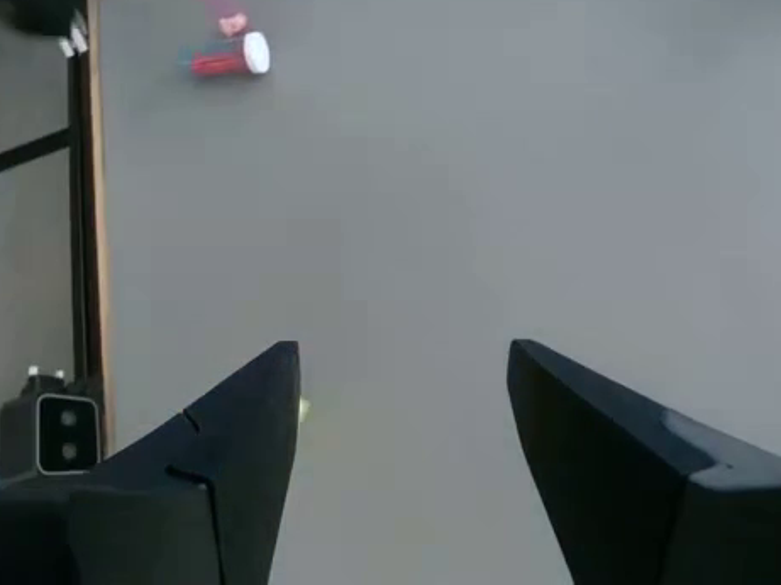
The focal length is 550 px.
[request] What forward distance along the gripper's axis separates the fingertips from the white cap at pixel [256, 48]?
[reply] approximately 32 cm
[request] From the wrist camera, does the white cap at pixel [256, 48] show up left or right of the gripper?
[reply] left
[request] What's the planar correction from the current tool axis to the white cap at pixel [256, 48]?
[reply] 8 cm left / 7 cm up
